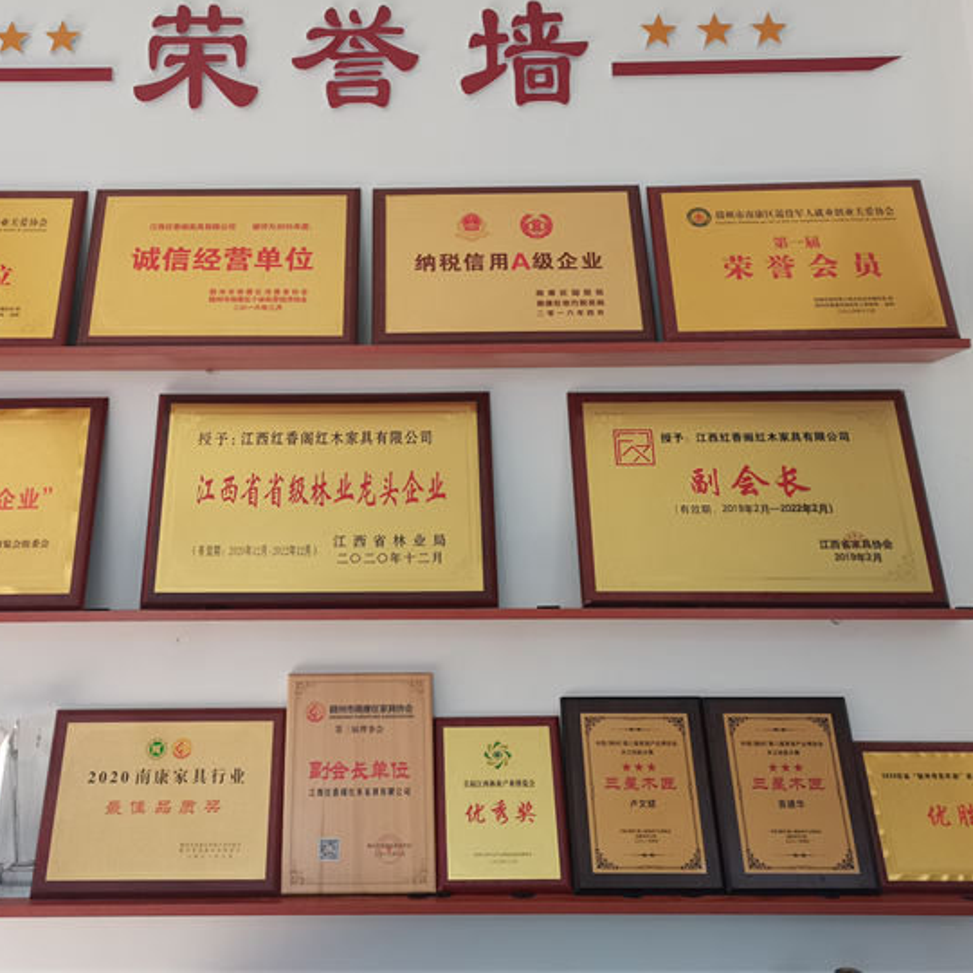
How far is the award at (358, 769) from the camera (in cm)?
182.8
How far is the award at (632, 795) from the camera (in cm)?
175.3
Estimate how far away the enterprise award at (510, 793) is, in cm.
182.2
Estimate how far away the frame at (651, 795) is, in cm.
175.3
